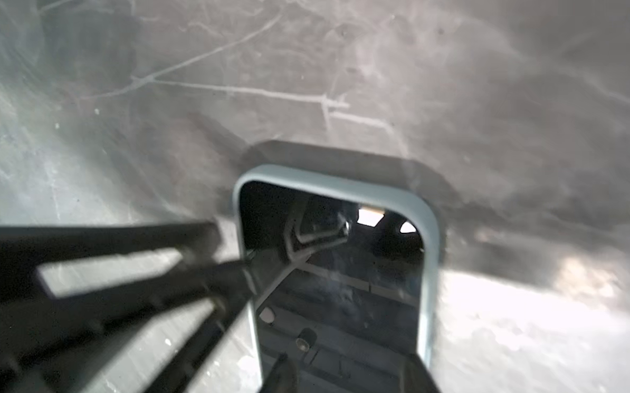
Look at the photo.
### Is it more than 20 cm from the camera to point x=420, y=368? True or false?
False.

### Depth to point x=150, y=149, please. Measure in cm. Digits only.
16.6

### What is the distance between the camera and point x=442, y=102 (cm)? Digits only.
9.4

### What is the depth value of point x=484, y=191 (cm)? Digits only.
9.8

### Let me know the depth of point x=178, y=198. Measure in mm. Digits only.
169

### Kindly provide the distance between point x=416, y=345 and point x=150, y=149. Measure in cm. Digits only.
13.7

